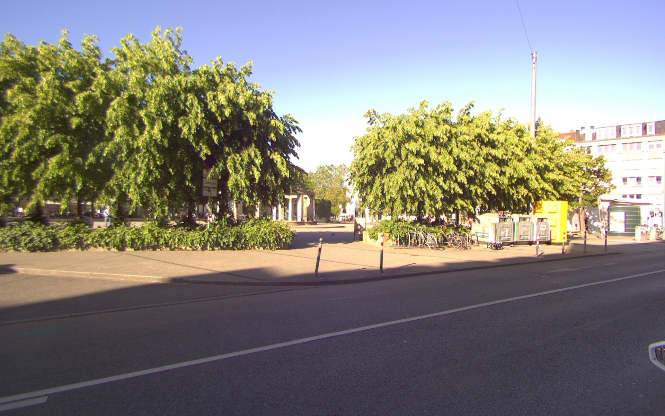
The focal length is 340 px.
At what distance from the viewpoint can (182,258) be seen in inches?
423

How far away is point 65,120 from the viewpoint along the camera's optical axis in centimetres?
1162

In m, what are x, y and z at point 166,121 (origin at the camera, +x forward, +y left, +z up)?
(12.37, 6.13, 3.09)

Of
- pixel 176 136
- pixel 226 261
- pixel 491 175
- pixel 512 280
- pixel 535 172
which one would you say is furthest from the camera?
pixel 535 172

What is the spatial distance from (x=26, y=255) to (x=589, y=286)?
15324mm

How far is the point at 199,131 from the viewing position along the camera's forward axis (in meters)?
12.7

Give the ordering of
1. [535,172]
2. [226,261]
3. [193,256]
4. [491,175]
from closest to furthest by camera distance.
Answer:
[226,261] < [193,256] < [491,175] < [535,172]

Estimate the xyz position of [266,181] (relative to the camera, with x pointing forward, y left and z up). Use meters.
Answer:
(13.61, 2.73, 1.10)

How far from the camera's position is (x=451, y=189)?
16.6 m

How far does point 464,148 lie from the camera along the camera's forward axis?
649 inches

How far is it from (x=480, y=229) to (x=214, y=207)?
13.1 m

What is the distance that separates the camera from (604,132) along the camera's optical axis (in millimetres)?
67906

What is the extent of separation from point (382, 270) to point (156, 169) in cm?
853

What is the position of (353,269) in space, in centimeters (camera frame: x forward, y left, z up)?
(960, -51, -160)

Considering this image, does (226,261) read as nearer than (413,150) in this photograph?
Yes

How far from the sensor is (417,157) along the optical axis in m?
15.0

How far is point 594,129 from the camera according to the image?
68.9 m

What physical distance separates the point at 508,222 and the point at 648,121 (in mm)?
70750

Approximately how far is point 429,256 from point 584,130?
77.9 meters

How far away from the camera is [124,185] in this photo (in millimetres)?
12142

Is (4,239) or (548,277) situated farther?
(4,239)

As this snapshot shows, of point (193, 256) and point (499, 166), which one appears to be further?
point (499, 166)

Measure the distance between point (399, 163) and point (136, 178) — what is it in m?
10.7
